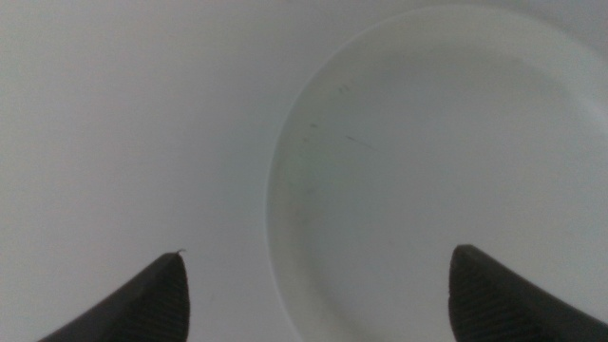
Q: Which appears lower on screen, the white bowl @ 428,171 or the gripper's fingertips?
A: the gripper's fingertips
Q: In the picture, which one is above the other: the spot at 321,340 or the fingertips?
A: the fingertips
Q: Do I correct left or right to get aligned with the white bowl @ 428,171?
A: right
